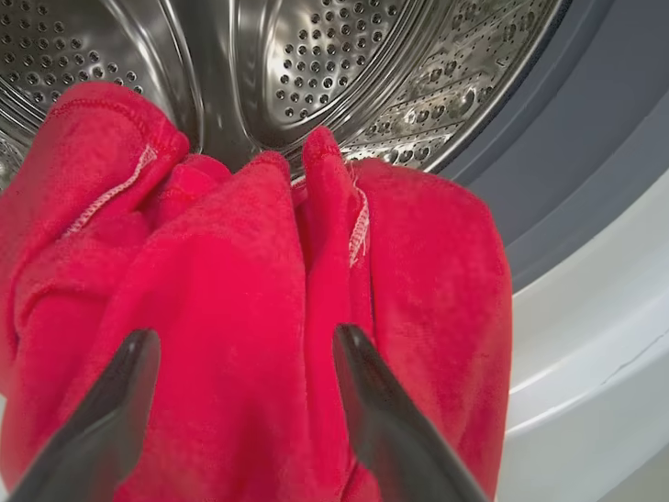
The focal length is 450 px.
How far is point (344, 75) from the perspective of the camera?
45.8cm

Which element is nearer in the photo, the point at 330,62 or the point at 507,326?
the point at 507,326

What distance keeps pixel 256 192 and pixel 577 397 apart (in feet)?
0.493

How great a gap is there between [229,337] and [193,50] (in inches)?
14.35

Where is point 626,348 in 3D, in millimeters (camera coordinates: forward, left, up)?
(185, -111, -38)

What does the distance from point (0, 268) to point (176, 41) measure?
34.2 centimetres

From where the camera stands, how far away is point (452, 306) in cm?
16.5

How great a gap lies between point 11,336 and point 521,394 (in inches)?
7.40

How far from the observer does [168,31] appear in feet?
1.293

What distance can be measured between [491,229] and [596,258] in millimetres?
38

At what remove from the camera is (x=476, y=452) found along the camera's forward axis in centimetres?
17.2

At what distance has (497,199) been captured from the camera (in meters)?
0.189

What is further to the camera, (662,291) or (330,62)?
(330,62)

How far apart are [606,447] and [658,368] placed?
0.047 m

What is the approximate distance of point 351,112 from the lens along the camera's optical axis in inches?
18.38

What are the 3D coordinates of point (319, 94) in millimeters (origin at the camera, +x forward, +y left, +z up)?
(459, 16, 155)

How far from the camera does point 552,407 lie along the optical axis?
7.49 inches

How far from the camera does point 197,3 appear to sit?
0.389m

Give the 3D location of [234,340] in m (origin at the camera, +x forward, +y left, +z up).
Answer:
(0.126, 0.029, -0.026)

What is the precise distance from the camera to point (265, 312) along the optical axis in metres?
0.130

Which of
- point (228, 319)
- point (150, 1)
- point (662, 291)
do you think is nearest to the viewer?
point (228, 319)

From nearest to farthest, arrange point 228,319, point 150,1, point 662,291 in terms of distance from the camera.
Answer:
point 228,319
point 662,291
point 150,1
